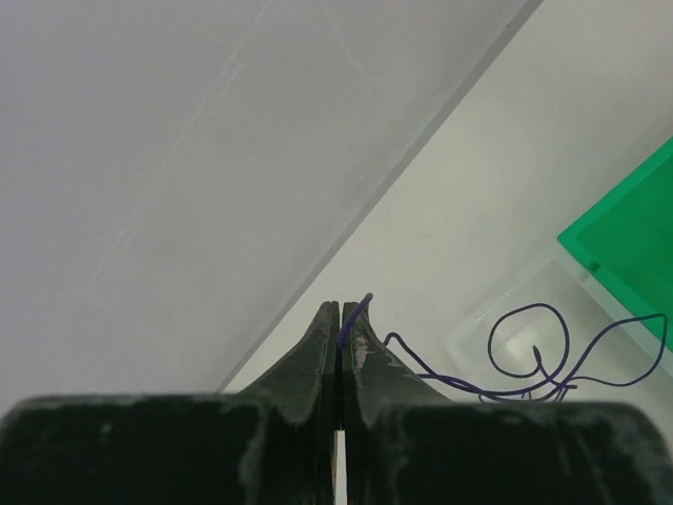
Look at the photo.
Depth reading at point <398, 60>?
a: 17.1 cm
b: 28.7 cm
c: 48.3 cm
c: 48.3 cm
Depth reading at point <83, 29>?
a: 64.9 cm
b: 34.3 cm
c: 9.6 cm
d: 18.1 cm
b: 34.3 cm
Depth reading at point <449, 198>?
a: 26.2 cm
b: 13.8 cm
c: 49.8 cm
c: 49.8 cm
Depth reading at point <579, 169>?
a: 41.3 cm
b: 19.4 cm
a: 41.3 cm
